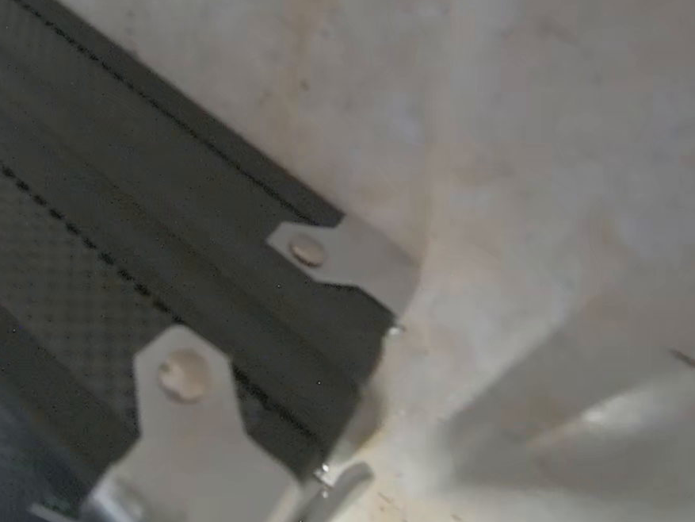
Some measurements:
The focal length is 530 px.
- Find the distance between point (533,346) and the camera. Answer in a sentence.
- Point (533,346) appears at a camera distance of 3.5 inches.
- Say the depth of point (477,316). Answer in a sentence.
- Looking through the camera, point (477,316) is about 3.5 inches away.
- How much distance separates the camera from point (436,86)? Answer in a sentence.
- The depth of point (436,86) is 3.0 inches.
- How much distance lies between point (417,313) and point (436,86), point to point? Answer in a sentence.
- The Euclidean distance from point (417,313) to point (436,86) measures 1.4 inches.
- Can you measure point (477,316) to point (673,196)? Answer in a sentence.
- The real-world distance between point (477,316) and point (673,196) is approximately 1.1 inches.
